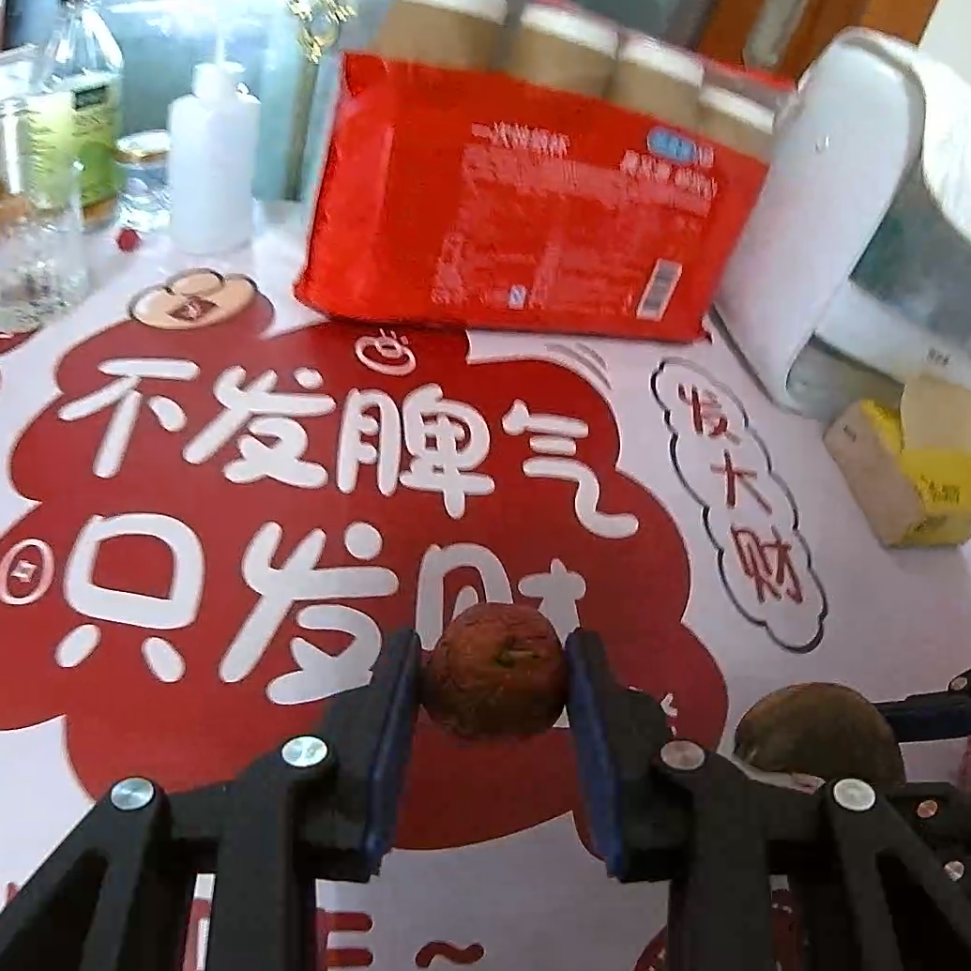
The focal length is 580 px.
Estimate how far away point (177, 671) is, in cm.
17.2
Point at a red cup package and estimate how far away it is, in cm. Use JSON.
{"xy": [535, 212], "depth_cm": 28.3}
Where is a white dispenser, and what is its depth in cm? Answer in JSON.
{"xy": [901, 212], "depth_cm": 25.6}
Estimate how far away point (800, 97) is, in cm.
29.9
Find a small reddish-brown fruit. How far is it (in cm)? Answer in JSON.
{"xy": [494, 683], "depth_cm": 10.5}
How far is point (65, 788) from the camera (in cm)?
13.3
